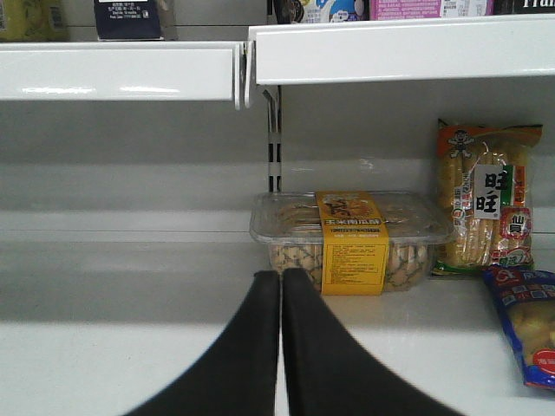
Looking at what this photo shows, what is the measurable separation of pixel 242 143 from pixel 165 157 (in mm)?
115

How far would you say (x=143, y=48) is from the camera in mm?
239

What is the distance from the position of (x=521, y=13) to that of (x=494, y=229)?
1.075 feet

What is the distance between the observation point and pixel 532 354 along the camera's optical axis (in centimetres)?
39.0

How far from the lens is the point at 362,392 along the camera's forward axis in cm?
6.4

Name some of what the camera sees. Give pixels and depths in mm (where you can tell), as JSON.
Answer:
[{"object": "snack bag", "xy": [486, 209], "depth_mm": 546}, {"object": "blue packet", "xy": [525, 329], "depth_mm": 421}, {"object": "clear biscuit tub", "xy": [351, 242]}]

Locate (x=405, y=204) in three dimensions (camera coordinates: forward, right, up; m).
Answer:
(0.567, 0.167, -0.016)

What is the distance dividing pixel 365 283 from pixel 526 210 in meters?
0.23

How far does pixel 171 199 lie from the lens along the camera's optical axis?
64.5 cm

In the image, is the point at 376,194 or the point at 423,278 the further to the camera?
the point at 376,194

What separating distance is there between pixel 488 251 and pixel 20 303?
58.7cm

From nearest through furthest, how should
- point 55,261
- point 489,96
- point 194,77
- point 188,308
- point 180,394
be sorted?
point 180,394
point 194,77
point 188,308
point 489,96
point 55,261

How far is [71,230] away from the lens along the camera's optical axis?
67.1 centimetres

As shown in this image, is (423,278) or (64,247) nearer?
(423,278)

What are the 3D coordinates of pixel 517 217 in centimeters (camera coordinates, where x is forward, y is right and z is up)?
(54.2, 29.9, -3.1)

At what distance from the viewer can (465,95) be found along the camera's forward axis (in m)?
0.57

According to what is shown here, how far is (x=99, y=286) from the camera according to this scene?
0.56 metres

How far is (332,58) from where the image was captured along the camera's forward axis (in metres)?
0.22
